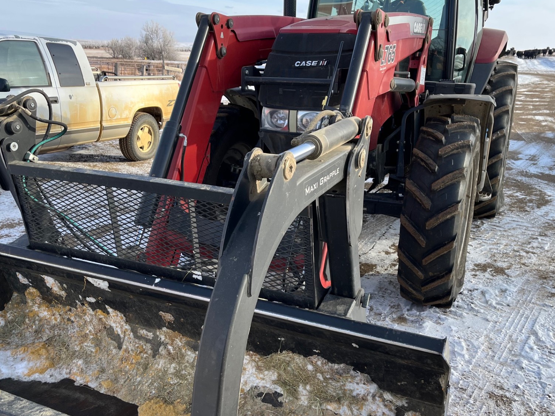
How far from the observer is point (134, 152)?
854 centimetres

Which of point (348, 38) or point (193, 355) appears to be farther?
point (348, 38)

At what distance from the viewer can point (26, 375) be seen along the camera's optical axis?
2679 mm

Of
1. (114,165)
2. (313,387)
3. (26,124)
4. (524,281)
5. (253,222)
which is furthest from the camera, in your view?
(114,165)

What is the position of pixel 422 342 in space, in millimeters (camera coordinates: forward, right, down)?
(1978, 546, 509)

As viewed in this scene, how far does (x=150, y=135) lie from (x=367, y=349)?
7.40m

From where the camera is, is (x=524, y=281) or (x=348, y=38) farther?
(x=524, y=281)

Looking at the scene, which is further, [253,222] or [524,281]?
[524,281]

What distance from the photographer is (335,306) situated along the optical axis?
2.41m

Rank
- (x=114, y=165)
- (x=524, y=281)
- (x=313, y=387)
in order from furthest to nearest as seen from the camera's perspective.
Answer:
(x=114, y=165), (x=524, y=281), (x=313, y=387)

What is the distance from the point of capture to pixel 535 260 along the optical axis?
182 inches

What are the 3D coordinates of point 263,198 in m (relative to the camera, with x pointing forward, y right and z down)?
(1.53, -0.04, -0.03)

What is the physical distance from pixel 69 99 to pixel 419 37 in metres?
5.00

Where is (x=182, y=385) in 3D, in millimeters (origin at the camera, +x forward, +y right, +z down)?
(2522, -461, 862)

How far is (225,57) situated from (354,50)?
3.06 ft

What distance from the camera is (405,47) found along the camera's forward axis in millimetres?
3652

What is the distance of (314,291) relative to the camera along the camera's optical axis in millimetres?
2403

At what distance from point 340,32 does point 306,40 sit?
8.6 inches

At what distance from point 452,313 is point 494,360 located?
0.56m

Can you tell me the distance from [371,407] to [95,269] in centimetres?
149

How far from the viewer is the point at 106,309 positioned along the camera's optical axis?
278 cm

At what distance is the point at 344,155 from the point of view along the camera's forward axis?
81.3 inches

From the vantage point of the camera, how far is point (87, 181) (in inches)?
95.3
